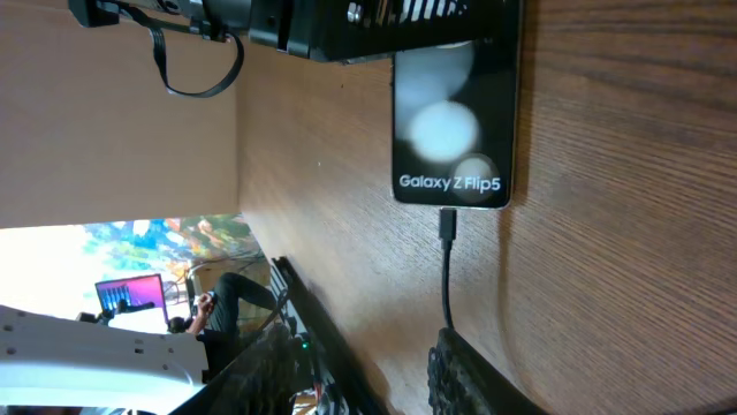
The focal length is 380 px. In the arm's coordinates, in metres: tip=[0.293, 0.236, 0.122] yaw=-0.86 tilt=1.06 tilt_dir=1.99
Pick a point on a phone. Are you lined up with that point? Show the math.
Phone: at (456, 80)
Going straight down, the gripper lands at: (630, 262)
Offset right in the picture ≈ -0.090 m
Offset up in the picture ≈ 0.085 m
Picture right, in the arm's axes = (cos(yaw), sin(yaw)) = (cos(-0.86), sin(-0.86)) = (0.652, -0.758)
Picture up, in the arm's axes = (-sin(yaw), cos(yaw)) = (0.758, 0.652)
Move = offset right * picture right + offset up * picture up = -0.090 * (0.652, -0.758) + 0.085 * (0.758, 0.652) = (0.006, 0.124) m
Target = tip + move = (0.293, 0.236) + (0.006, 0.124) = (0.299, 0.360) m
Distance to move = sqrt(0.006^2 + 0.124^2) = 0.124 m
Lined up (within 0.02 m)? 0.124 >= 0.02, so no
